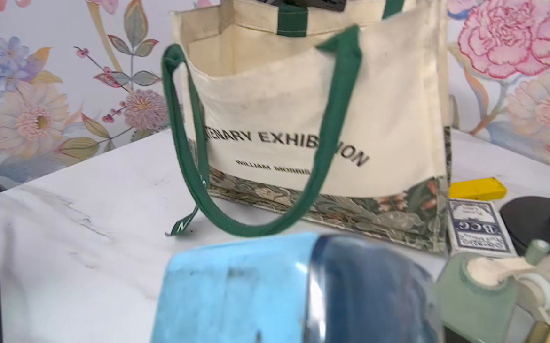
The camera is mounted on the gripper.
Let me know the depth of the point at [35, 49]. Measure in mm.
566 mm.
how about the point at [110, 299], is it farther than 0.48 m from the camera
No.
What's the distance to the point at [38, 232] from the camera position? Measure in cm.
46.3 cm.
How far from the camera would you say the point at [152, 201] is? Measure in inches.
19.6 in.
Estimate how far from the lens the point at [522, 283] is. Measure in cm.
28.6 cm.
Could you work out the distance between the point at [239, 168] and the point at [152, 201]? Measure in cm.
20.5 cm.
